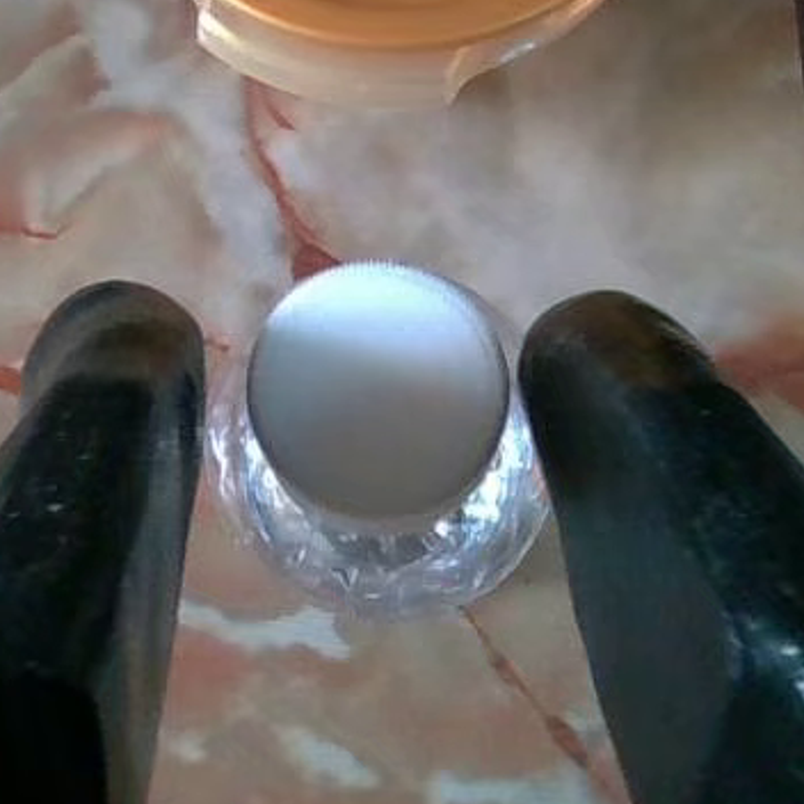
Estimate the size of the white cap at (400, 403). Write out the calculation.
Real span ≈ 2.8 cm
Endpoints: (257, 346), (497, 442)
Span in pixels = √((497 - 257)² + (442 - 346)²) = 258 px
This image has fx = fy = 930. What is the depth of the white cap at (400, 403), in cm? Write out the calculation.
Depth = focal length × real span / span in pixels = 930 × 2.8 / 258 = 10.1 cm
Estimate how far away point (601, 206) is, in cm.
25.2
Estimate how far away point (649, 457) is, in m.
0.072
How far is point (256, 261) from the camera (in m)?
0.259
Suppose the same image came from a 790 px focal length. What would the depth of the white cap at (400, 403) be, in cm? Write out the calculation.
Depth = focal length × real span / span in pixels = 790 × 2.8 / 258 = 8.6 cm
